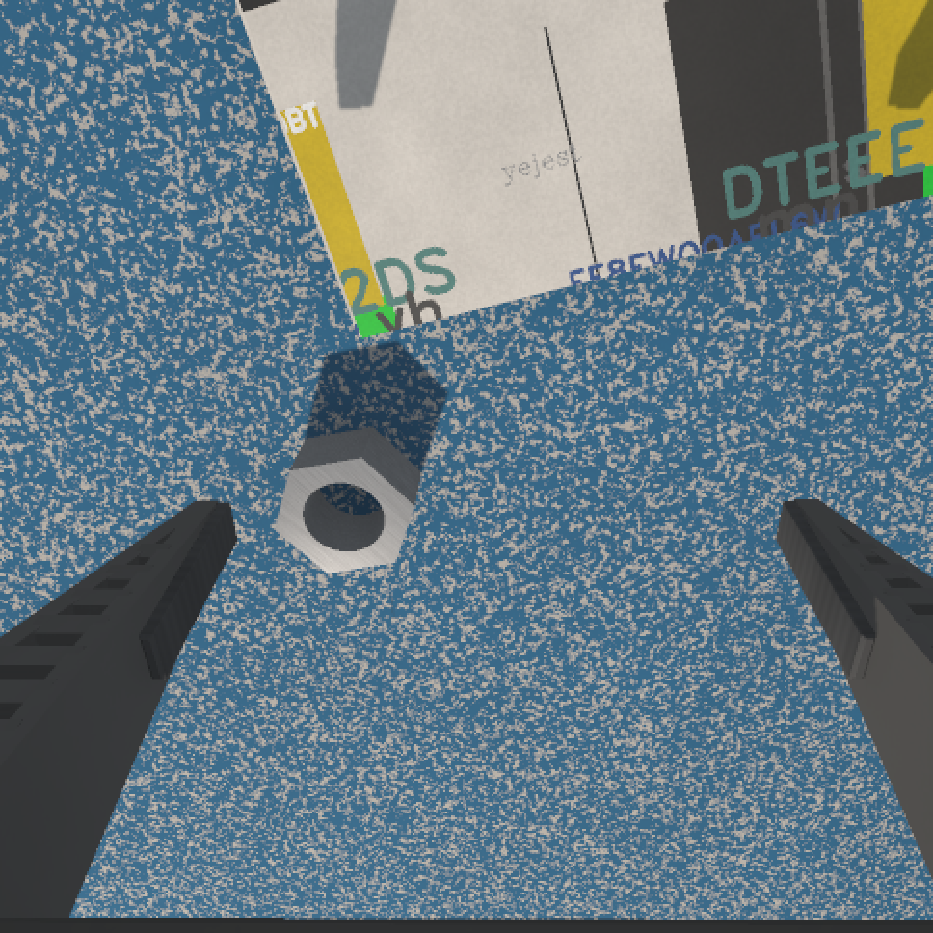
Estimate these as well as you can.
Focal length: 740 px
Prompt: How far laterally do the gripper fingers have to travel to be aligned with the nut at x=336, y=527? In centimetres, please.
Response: left: 4.5

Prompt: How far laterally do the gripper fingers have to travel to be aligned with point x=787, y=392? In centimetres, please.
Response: right: 7.3

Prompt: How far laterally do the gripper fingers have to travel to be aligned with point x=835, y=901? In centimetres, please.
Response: right: 12.5

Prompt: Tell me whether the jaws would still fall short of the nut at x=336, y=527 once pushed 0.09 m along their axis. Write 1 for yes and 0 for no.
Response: 0

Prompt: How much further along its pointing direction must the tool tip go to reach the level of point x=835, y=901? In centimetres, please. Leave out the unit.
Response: 6.1

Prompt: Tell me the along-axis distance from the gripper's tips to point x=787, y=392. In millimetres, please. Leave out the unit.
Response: 67

